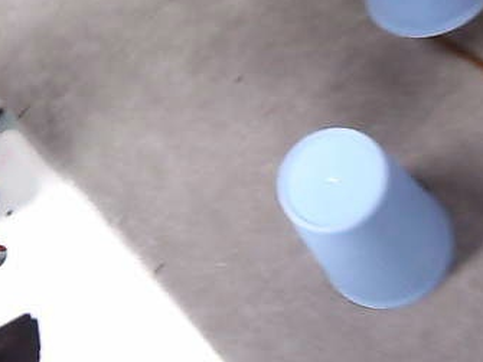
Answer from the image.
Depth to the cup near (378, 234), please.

About 32.0 cm.

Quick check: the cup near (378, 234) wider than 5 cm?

Yes.

